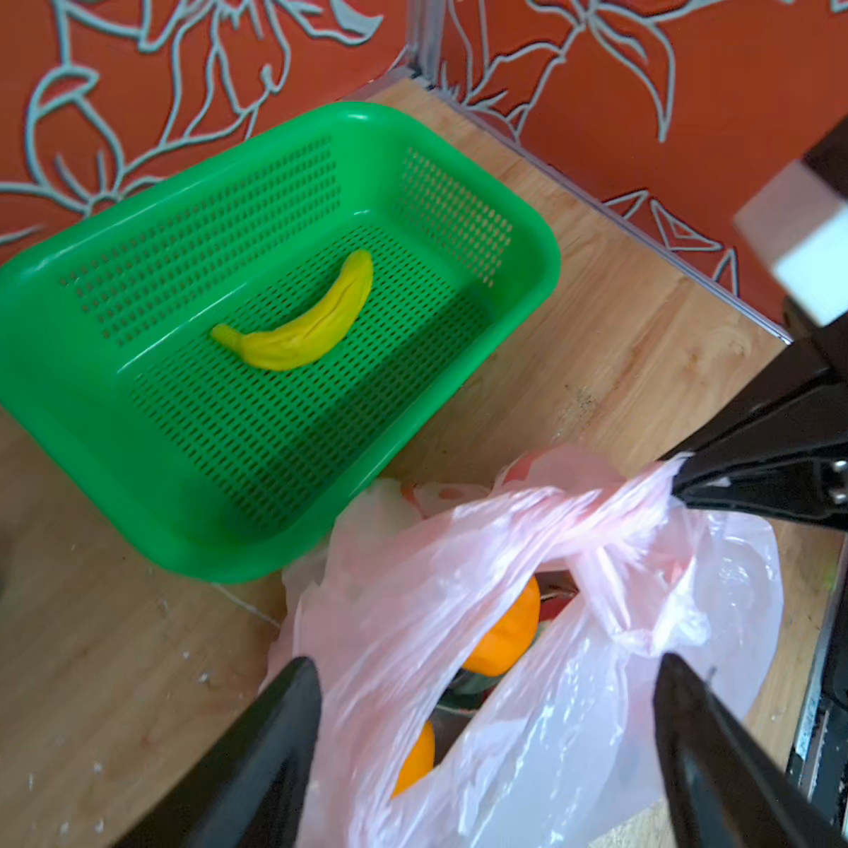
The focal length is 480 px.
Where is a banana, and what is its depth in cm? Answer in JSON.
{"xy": [291, 345], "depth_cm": 39.9}
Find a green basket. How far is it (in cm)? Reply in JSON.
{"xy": [220, 457], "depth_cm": 36.9}
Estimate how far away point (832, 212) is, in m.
0.12
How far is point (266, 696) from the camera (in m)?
0.08
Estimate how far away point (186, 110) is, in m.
0.45
